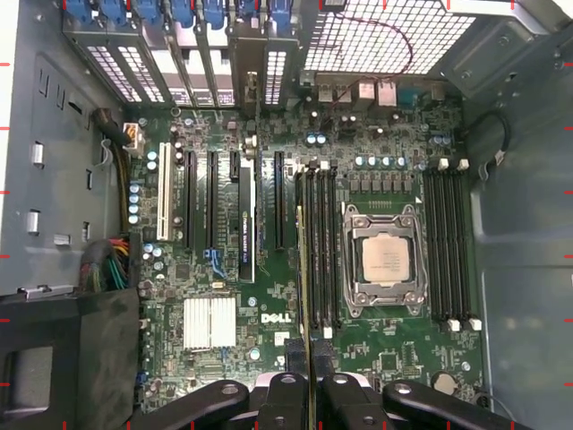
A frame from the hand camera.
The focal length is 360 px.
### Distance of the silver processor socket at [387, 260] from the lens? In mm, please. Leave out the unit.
323

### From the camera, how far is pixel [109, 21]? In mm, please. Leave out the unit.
218

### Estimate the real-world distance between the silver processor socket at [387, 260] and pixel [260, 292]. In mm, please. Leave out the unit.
118

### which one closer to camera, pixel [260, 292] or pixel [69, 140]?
pixel [69, 140]

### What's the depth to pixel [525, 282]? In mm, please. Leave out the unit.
277

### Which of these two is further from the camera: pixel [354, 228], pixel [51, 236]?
pixel [354, 228]

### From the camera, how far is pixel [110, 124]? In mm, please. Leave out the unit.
264

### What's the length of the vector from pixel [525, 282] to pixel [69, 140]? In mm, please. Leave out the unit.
350

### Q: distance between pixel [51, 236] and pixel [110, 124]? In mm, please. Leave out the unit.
98

